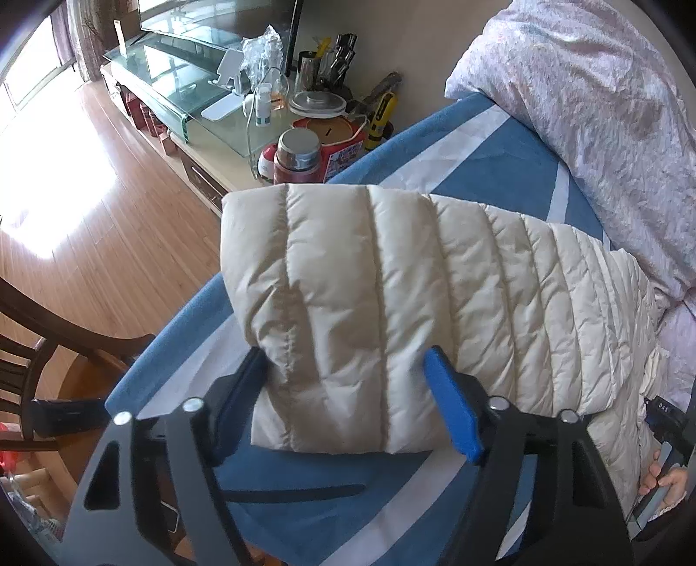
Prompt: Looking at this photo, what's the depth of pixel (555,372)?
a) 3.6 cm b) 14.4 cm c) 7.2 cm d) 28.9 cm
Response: b

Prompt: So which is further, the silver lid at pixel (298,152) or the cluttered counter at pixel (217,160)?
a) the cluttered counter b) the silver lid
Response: a

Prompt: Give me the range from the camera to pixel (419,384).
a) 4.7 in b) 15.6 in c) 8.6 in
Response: a

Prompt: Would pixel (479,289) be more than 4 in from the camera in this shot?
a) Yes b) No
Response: a

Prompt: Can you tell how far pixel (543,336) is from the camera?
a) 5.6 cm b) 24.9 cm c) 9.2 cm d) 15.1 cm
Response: d

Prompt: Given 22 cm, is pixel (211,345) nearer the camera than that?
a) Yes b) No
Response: a

